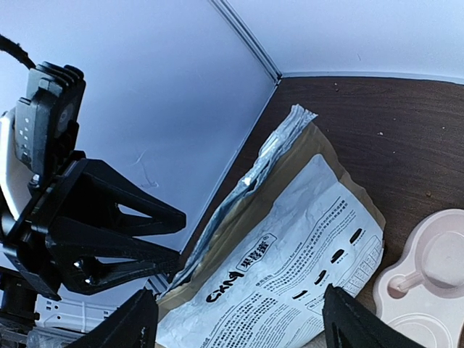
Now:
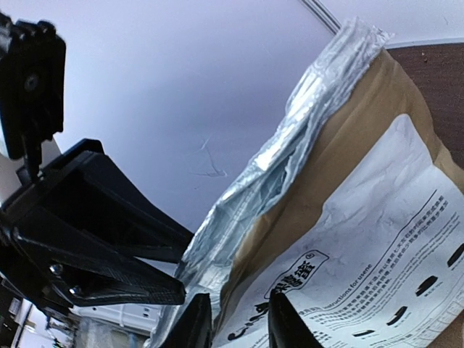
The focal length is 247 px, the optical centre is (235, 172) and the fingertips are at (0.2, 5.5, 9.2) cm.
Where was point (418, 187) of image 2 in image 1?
[329, 195]
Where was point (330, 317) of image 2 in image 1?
[277, 283]
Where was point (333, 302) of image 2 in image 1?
[280, 268]
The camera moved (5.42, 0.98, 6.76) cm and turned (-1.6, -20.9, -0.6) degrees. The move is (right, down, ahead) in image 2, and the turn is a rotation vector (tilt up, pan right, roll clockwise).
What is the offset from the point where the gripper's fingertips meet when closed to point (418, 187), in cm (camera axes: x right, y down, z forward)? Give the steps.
Same point in image 1: (329, 195)
Lens distortion: too large to triangulate
Depth ≈ 11.3 cm
Right of the camera ≈ 10.4 cm
Down from the camera ≈ 0.9 cm
From the fingertips = (right, down, depth) − fingertips = (10.4, 0.9, 11.3) − (0.2, 5.5, 9.2) = (10.2, -4.6, 2.1) cm
Would closing now pinch that exact spot? no
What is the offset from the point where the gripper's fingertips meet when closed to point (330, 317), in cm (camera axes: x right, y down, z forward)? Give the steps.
Same point in image 1: (277, 283)
Lens distortion: too large to triangulate
Depth ≈ 13.4 cm
Right of the camera ≈ 6.2 cm
Down from the camera ≈ 9.5 cm
From the fingertips = (right, down, depth) − fingertips = (6.2, 9.5, 13.4) − (0.2, 5.5, 9.2) = (6.0, 4.0, 4.2) cm
Would closing now pinch that exact spot? no
